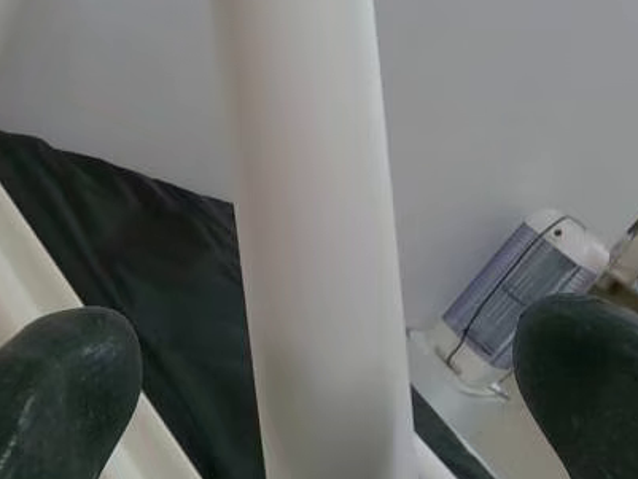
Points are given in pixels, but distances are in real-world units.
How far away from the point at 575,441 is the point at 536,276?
1288 millimetres

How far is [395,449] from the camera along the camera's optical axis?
0.13 m

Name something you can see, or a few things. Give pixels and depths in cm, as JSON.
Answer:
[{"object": "leg", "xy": [306, 296], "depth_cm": 13.0}]

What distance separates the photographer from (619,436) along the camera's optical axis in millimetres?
81

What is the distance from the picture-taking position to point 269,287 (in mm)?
133

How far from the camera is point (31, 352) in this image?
7.7 centimetres

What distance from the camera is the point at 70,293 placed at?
40.9cm

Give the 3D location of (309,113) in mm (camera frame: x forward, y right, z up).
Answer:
(139, -2, 26)

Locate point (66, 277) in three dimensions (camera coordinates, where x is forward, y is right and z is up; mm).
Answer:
(461, -185, -28)

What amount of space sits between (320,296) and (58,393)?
66 millimetres

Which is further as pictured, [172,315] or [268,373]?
[172,315]

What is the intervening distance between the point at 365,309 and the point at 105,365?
0.196 ft

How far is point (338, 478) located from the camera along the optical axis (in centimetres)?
12.9

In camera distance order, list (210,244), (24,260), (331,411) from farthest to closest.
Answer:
(210,244), (24,260), (331,411)

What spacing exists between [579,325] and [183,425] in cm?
35.2

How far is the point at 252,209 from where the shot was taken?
0.453ft

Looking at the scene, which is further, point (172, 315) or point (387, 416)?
point (172, 315)

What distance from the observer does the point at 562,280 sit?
1293 mm
